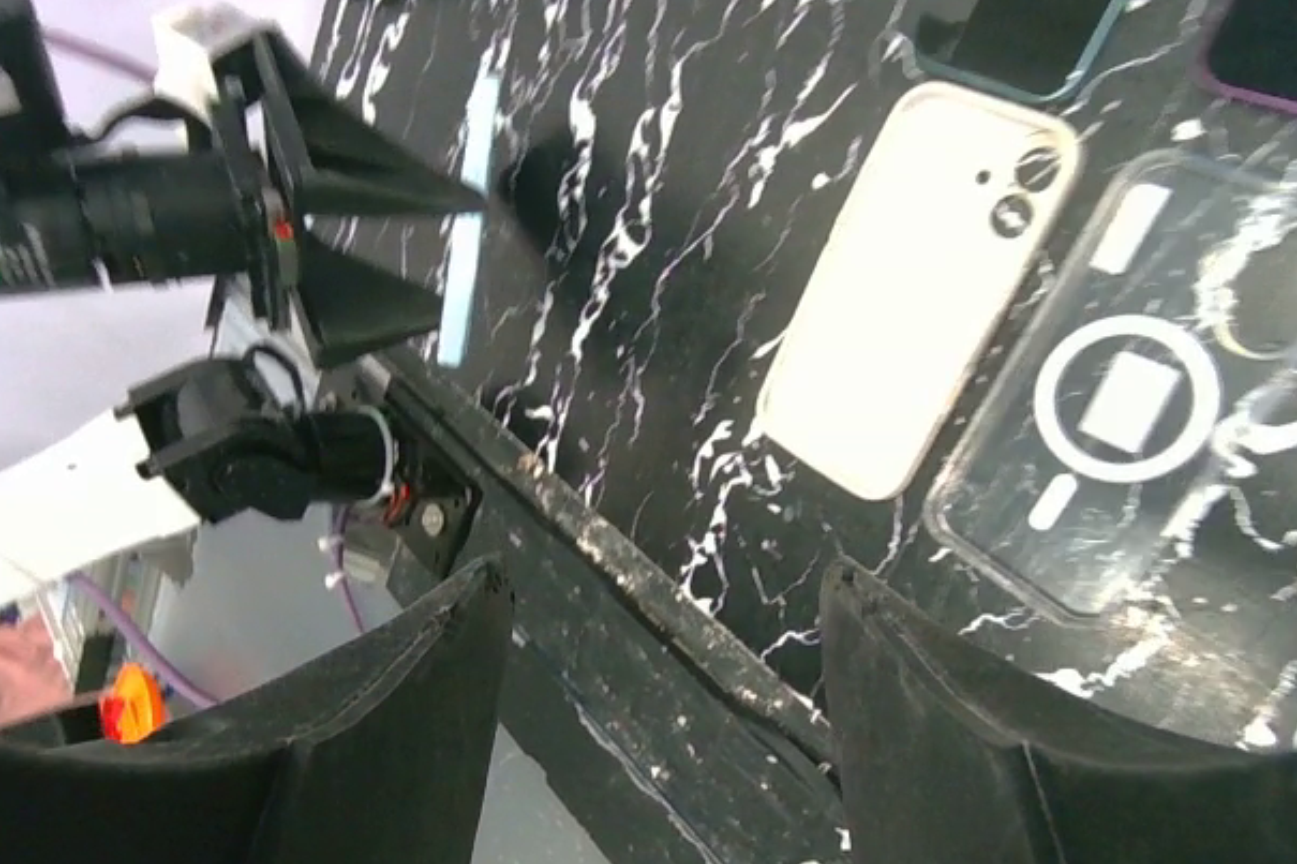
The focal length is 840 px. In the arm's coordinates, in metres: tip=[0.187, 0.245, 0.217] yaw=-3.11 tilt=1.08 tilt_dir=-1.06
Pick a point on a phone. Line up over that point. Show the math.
Phone: pixel (967, 172)
Going straight down, the gripper lands at: (1031, 536)
Offset right in the picture ≈ -0.019 m
Offset up in the picture ≈ 0.136 m
Picture right, in the arm's axes = (cos(yaw), sin(yaw)) = (cos(-3.11), sin(-3.11)) = (-1.000, -0.032)
Picture up, in the arm's axes = (-sin(yaw), cos(yaw)) = (0.032, -1.000)
Move = offset right * picture right + offset up * picture up = -0.019 * (-1.000, -0.032) + 0.136 * (0.032, -1.000) = (0.023, -0.135) m
Goal = tip + move = (0.187, 0.245) + (0.023, -0.135) = (0.210, 0.110) m
Length of the move = sqrt(0.023^2 + (-0.135)^2) = 0.137 m
Already lined up (within 0.02 m)? 0.137 >= 0.02, so no
